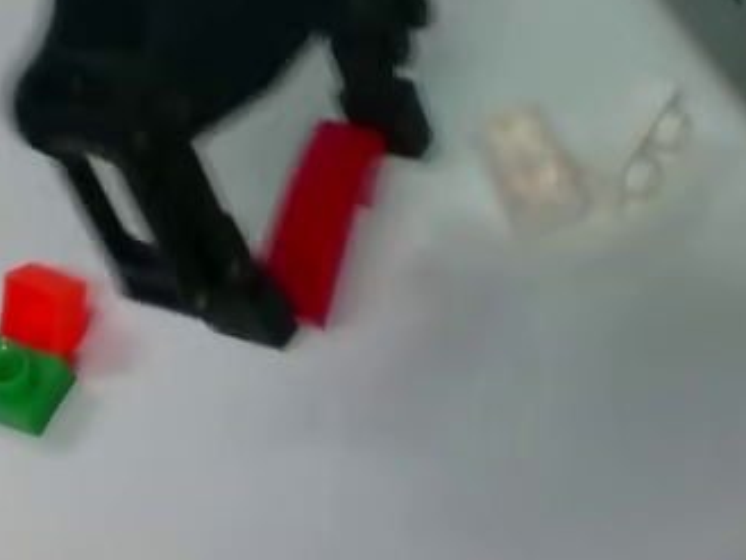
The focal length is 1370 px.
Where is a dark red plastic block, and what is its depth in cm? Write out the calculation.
Location: (332, 187)
Edges: (281, 207), (350, 232)
Apparent size = √((350 − 281)² + (232 − 207)²) = 73 px
True size ≈ 1.6 cm
Distance = focal length × true size ÷ apparent size = 1370 × 1.6 ÷ 73 = 30.0 cm
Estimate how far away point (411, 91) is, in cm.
31.2
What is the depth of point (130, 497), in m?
0.284
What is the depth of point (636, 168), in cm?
31.0
